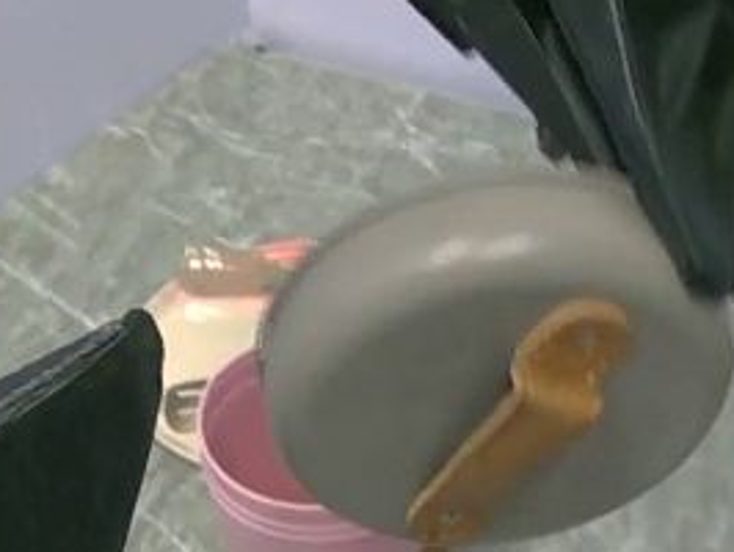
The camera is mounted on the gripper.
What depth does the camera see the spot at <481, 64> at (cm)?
98.1 cm
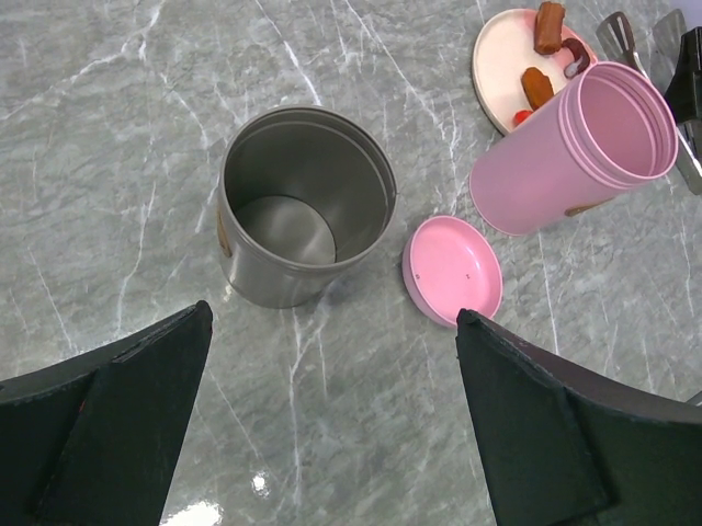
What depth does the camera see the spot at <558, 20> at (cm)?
54.0 cm
